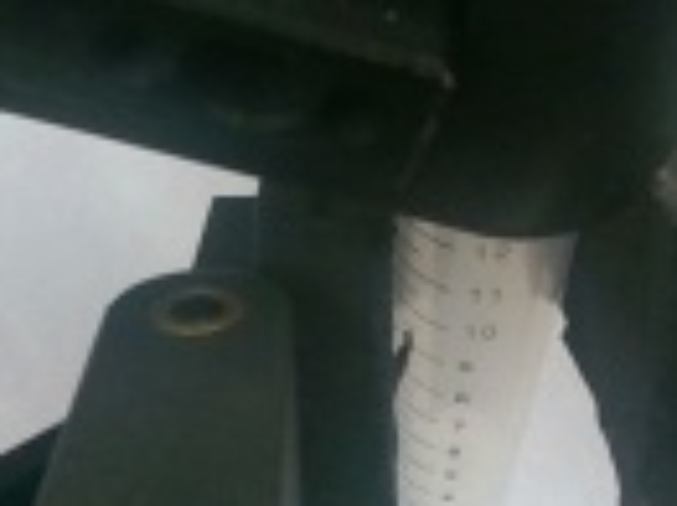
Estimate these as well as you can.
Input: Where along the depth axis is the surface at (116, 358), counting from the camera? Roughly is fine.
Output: Its depth is about 7cm.
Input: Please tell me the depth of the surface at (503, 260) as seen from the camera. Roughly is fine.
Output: That's 9cm.
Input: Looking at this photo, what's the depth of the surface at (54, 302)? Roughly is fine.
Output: Approximately 21cm.
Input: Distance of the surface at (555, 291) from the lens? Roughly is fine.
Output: Around 9cm.
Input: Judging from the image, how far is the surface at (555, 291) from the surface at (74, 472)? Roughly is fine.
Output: It's about 5cm.
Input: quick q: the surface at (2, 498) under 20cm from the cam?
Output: yes
